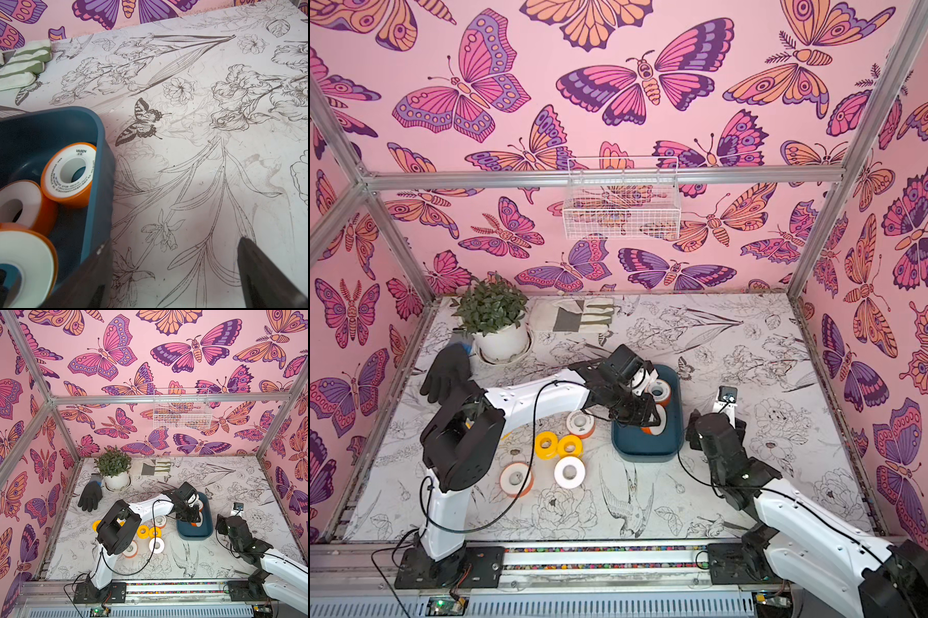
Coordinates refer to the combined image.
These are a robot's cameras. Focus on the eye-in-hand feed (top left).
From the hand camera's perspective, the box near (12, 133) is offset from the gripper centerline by 0.012 m up.
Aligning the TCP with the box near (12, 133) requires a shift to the left.
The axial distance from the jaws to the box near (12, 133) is 0.131 m.
